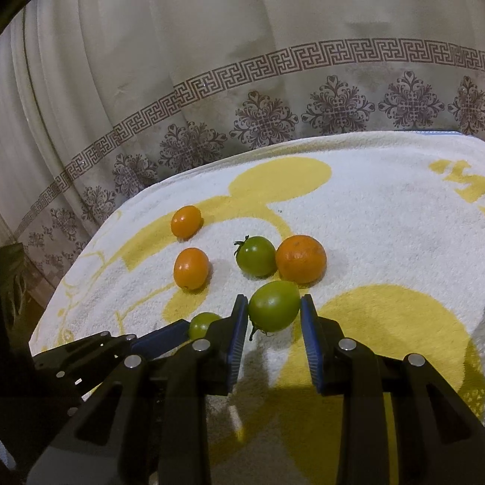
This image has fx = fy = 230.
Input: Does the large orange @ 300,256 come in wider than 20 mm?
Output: Yes
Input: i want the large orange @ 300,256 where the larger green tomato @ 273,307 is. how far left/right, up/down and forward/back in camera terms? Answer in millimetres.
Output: left 20, down 24, back 50
